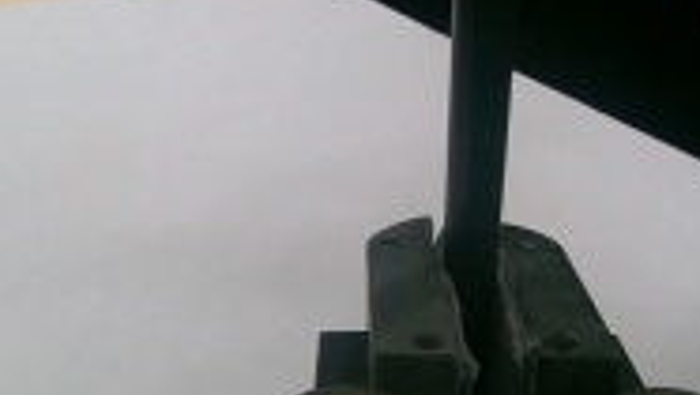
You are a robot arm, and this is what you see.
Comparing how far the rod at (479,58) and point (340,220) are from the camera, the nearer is the rod at (479,58).
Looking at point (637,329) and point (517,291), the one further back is point (637,329).
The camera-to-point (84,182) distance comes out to 31.5 centimeters.
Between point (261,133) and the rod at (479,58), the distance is 30.1 centimeters.
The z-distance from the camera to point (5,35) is 39.8 centimeters.
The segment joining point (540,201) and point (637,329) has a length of 9.1 centimeters.
